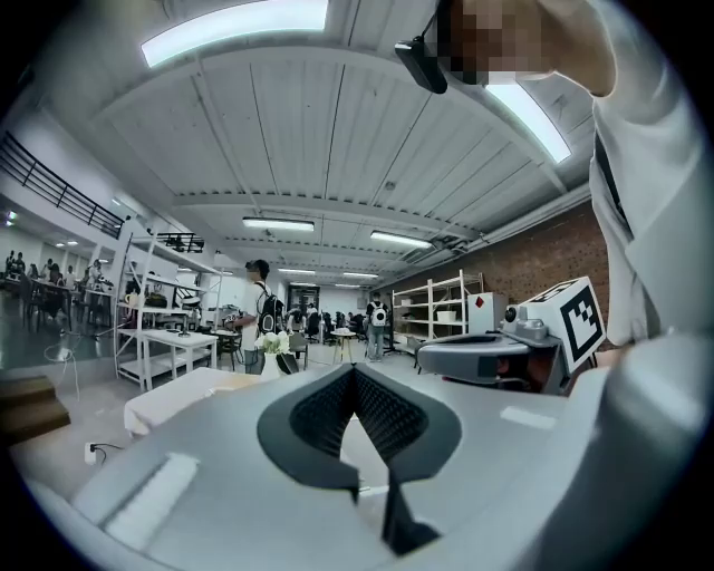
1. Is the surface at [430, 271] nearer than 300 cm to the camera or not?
no
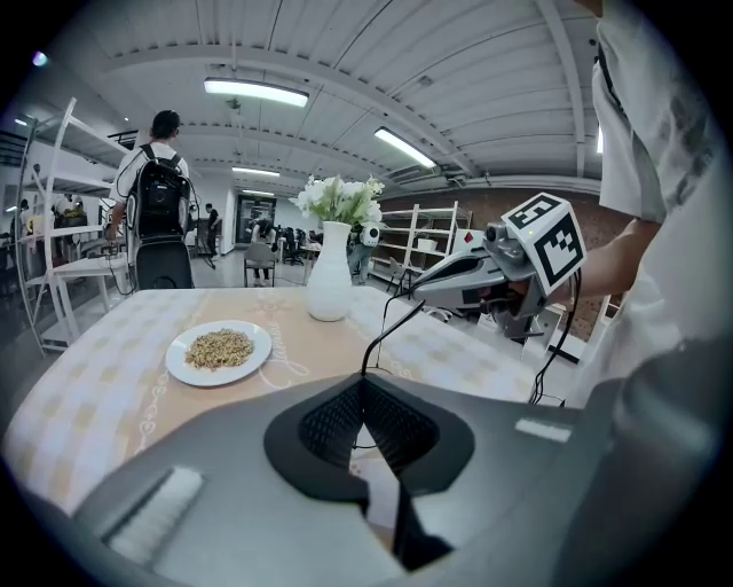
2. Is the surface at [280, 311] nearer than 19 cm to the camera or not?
no
